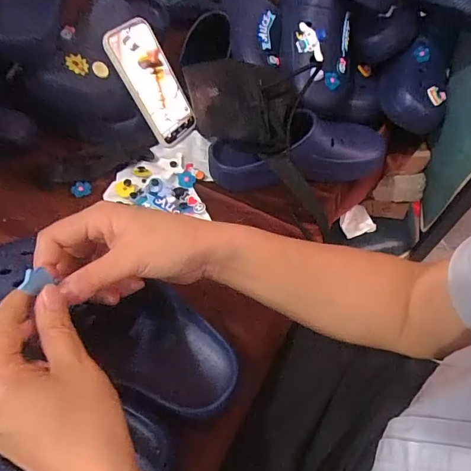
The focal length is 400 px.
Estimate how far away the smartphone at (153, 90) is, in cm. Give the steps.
Edge pixels: (119, 25), (180, 141)
Real size across the line of sight: about 19.1 cm
Size in the image = sqrt((180 - 119)^2 + (141 - 25)^2) = 131 px
Depth = focal length * real size / size in the image = 400 * 19.1 / 131 = 58.3 cm
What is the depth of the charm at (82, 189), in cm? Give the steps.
Edge pixels: (70, 189), (92, 189)
Real size across the line of sight: about 3.0 cm
Size in the image = 92 - 70 = 22 px
Depth = focal length * real size / size in the image = 400 * 3.0 / 22 = 54.5 cm
